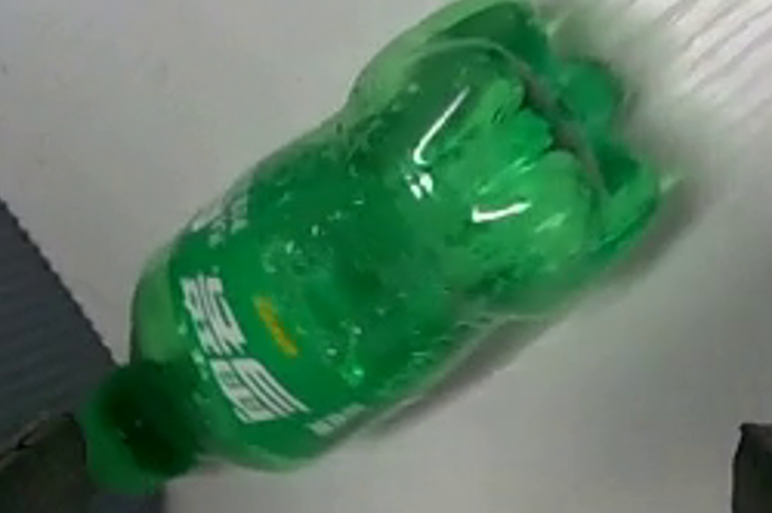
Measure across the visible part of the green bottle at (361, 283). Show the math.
True size ~ 5.7 cm
Opposite edges: (270, 159), (434, 383)
Apparent size = sqrt((434 - 270)**2 + (383 - 159)**2) = 278 px
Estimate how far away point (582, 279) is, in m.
0.235
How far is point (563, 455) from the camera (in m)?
0.288
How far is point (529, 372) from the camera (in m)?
0.286
